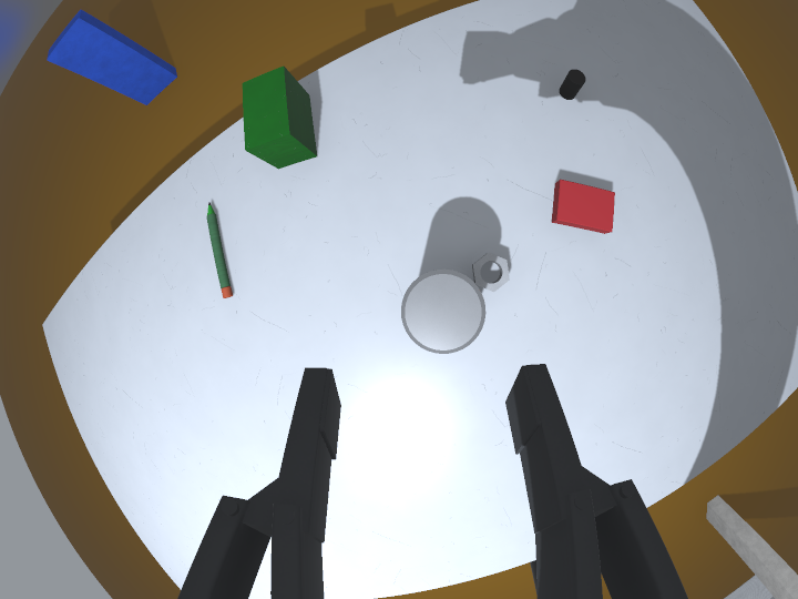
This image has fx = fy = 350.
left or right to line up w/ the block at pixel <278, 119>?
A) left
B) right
A
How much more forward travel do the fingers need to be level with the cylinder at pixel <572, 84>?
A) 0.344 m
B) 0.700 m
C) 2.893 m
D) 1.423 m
A
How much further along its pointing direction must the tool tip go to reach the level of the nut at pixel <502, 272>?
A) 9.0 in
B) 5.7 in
A
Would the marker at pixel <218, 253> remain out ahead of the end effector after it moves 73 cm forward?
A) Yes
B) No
B
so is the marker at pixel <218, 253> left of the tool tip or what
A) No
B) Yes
B
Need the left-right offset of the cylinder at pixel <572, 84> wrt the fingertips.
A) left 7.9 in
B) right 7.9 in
B
